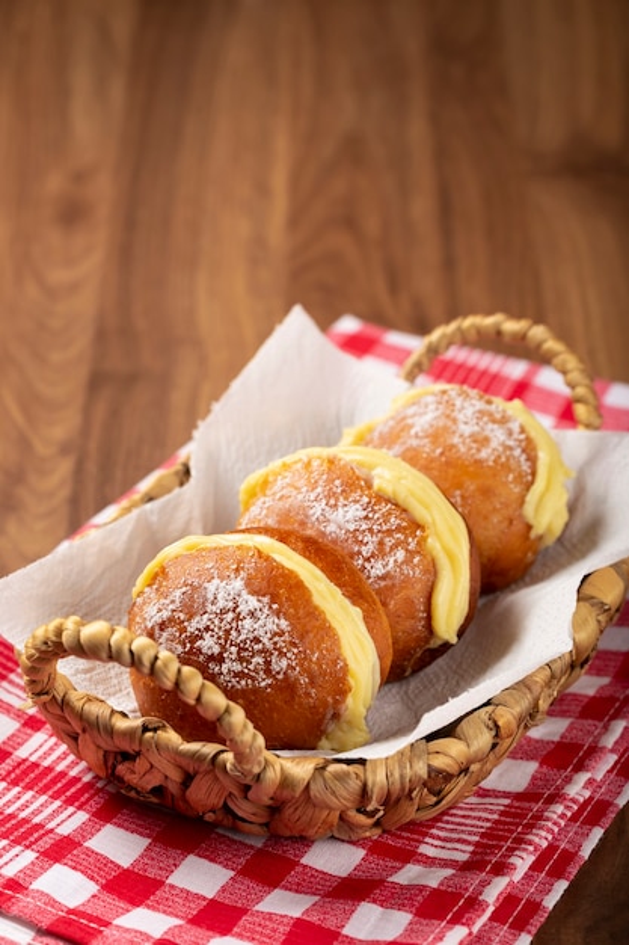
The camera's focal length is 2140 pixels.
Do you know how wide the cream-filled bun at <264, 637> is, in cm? 9.3
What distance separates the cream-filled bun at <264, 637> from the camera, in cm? 74.9
